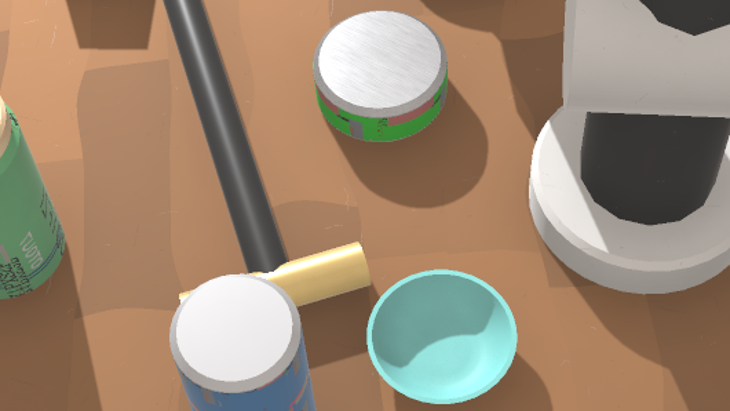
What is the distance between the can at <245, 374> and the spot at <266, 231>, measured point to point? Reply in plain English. The distance separating the can at <245, 374> and the spot at <266, 231> is roughly 0.171 m.
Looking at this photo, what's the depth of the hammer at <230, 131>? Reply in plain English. The image puts the hammer at <230, 131> at a depth of 0.894 m.
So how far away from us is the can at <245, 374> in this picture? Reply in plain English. The distance between the lens and the can at <245, 374> is 0.698 m.
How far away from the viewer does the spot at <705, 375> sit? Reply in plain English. Along the camera's viewing axis, the spot at <705, 375> is 0.820 m out.
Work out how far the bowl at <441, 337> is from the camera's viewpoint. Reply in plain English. The distance from the camera to the bowl at <441, 337> is 0.835 m.
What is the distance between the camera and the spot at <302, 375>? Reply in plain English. Seen from the camera, the spot at <302, 375> lies at a depth of 0.734 m.
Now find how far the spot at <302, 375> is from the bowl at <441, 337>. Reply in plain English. From the bowl at <441, 337> to the spot at <302, 375> it is 0.128 m.
